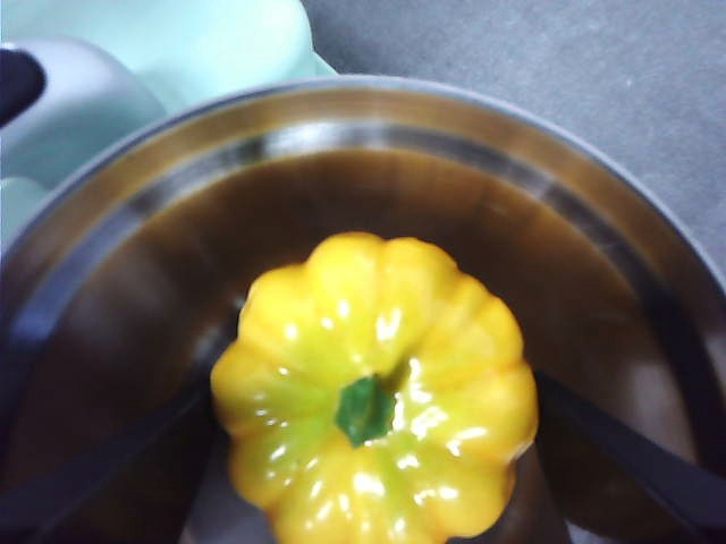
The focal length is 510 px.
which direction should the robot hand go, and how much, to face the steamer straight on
2.1 inches left; 1.2 inches up

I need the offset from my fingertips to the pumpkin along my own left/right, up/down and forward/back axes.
0.0 inches left; 0.7 inches up; 0.9 inches back

